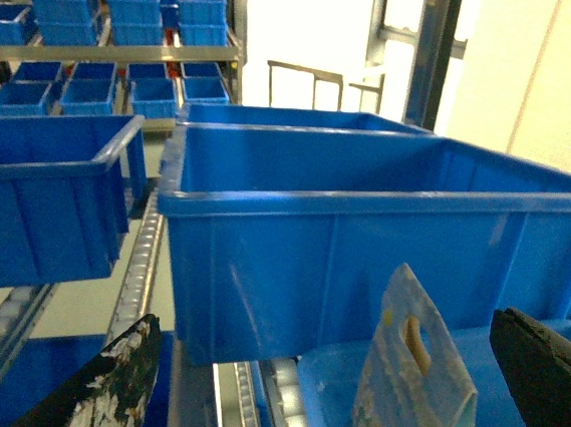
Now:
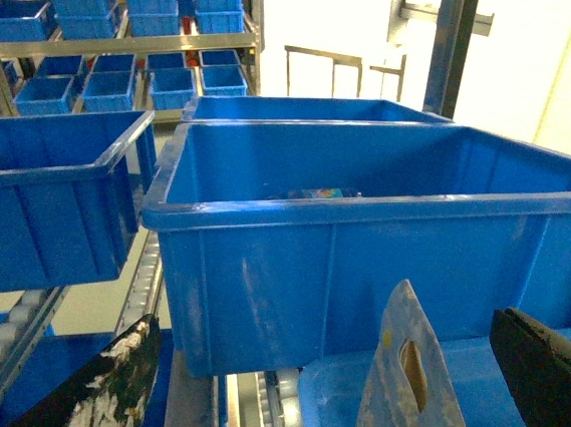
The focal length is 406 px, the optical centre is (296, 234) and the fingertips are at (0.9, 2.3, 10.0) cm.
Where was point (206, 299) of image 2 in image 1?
[213, 285]
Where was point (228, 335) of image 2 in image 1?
[232, 322]
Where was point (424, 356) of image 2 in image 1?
[425, 328]
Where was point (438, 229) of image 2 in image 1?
[428, 223]
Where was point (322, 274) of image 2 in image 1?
[323, 263]
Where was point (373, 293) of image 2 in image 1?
[369, 284]
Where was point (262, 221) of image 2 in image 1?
[270, 209]
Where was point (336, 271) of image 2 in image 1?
[336, 261]
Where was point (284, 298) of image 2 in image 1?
[286, 287]
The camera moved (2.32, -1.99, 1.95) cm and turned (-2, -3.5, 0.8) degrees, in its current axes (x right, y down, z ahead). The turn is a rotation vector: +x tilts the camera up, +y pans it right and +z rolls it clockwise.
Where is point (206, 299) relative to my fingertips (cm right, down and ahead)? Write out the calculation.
Match in image 1: (213, 285)
Lens distortion: small
With the camera's turn undone = (213, 285) rotated by (2, 3.5, -0.8) degrees = (239, 271)
Disparity in x = 239 − 206 = 33 px
Pixels from centre = 239 − 296 = -57 px
Depth = (focal length × move right − pixels from centre × move ahead) / disparity = (406 × 2.32 − (-57) × 1.95) / 33 = (941.92 − (-111.15)) / 33 = 1053.07 / 33 = 31.9 cm
Right of the camera = (x − centre x) × depth / focal length = (206 − 296) × 31.9 / 406 = -7.1 cm
Down from the camera = (y − centre y) × depth / focal length = (299 − 234) × 31.9 / 406 = 5.1 cm
From the fingertips = (right, down, depth) − fingertips = (-7.1, 5.1, 31.9) − (0.9, 2.3, 10.0) = (-8.0, 2.8, 21.9) cm
Between the fingers? no
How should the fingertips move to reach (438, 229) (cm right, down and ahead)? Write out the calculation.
Match in image 1: (428, 223)
Lens distortion: small
With the camera's turn undone = (428, 223) rotated by (2, 3.5, -0.8) degrees = (456, 206)
Disparity in y = 206 − 229 = -23 px
Pixels from centre = 206 − 234 = -28 px
Depth = (focal length × move down − pixels from centre × move ahead) / disparity = (406 × (-1.99) − (-28) × 1.95) / (-23) = (-807.94 − (-54.6)) / (-23) = -753.34 / (-23) = 32.8 cm
Right of the camera = (x − centre x) × depth / focal length = (438 − 296) × 32.8 / 406 = 11.5 cm
Down from the camera = (y − centre y) × depth / focal length = (229 − 234) × 32.8 / 406 = -0.4 cm
From the fingertips = (right, down, depth) − fingertips = (11.5, -0.4, 32.8) − (0.9, 2.3, 10.0) = (10.6, -2.7, 22.8) cm
Between the fingers? no
